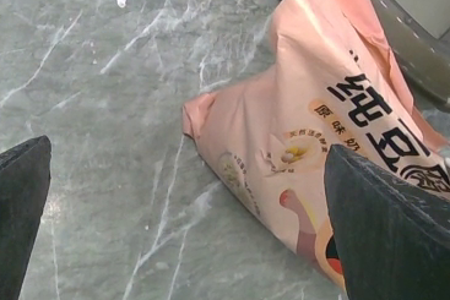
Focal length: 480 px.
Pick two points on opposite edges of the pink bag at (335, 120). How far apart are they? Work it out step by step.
Real size: about 13.9 cm
Edge pixels: (236, 196), (400, 72)
Size in pixels = sqrt((400 - 236)^2 + (196 - 72)^2) = 206 px
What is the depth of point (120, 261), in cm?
34.4
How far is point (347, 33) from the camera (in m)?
0.287
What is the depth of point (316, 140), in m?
0.274
